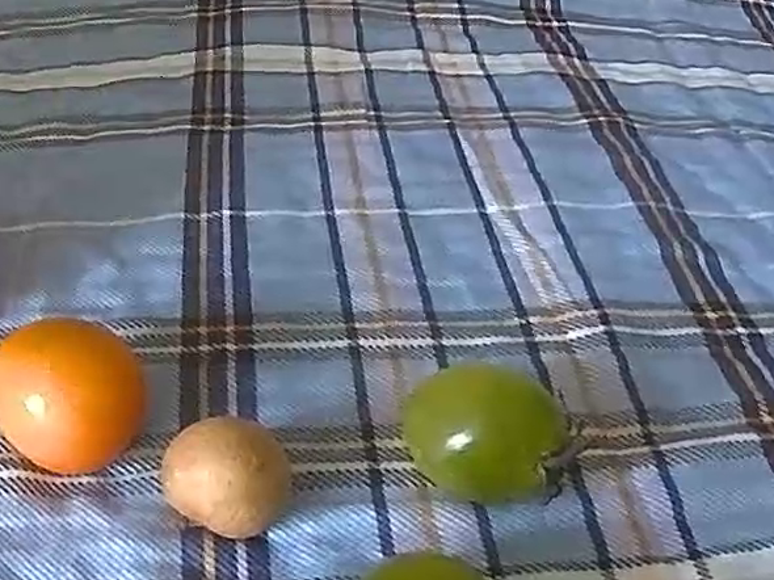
Give your best guess for how wide the small pale brown kiwi-like fruit at <223, 470> is. Give it in inches. Roughly is fine. Number only.
1
I'm trying to tell which is farther from the camera, the small pale brown kiwi-like fruit at <223, 470> or the blue plaid cloth at <332, 151>.
blue plaid cloth
For the log: distance between the small pale brown kiwi-like fruit at <223, 470> and the blue plaid cloth at <332, 151> (inches)? Roughly is fine. Number only.
5
